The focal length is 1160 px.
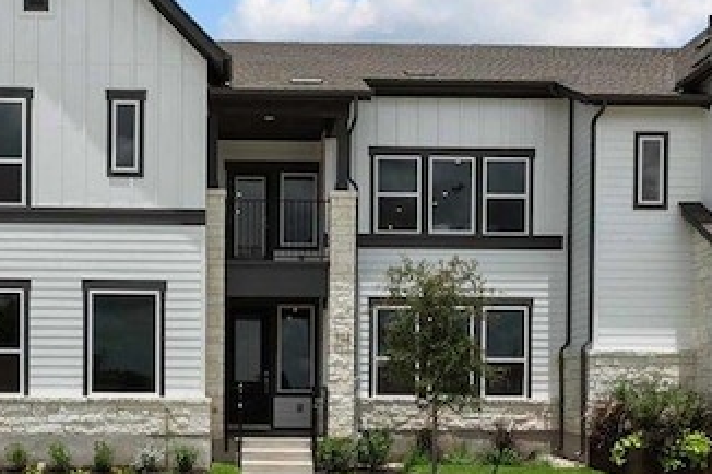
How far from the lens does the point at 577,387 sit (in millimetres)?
21368

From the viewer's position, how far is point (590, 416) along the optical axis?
68.1 ft

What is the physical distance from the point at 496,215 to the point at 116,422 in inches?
321

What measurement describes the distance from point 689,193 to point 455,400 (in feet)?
22.7

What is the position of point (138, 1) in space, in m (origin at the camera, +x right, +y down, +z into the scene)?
(-3.69, -4.01, 19.68)

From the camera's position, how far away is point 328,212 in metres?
21.0

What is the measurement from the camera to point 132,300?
775 inches

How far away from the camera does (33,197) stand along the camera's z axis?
64.3ft

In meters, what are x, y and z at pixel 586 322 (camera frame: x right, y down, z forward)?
(4.25, 1.57, 21.45)

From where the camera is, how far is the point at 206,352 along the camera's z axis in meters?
20.1

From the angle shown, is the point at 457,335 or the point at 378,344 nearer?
the point at 457,335

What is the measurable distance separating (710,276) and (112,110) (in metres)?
10.8

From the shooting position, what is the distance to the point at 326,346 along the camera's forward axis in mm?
21049

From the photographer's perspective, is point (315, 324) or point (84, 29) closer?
point (84, 29)

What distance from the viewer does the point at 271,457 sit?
65.5 feet

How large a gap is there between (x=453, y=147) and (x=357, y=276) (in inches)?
122

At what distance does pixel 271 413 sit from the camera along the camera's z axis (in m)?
23.2

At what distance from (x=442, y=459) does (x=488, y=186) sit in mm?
5282

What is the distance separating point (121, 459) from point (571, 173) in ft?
32.5

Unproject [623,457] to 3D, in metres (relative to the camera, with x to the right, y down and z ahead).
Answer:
(4.41, 3.64, 19.13)
